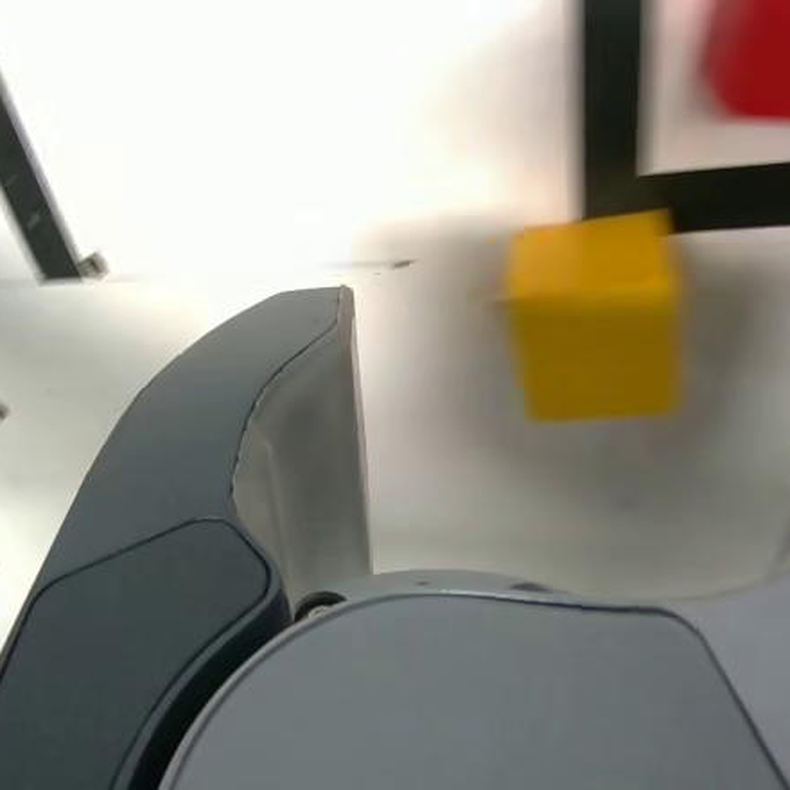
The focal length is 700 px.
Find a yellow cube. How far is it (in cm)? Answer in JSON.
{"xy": [593, 286], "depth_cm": 16.9}
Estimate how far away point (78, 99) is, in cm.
21.4
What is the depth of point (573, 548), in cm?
27.2
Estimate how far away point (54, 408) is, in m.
0.298
